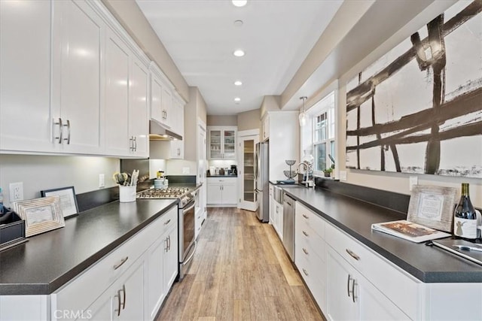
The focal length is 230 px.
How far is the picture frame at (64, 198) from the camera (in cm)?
158.9
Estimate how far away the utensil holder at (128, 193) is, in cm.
222.9
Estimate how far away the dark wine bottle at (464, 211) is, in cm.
114.3
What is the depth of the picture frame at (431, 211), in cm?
133.8
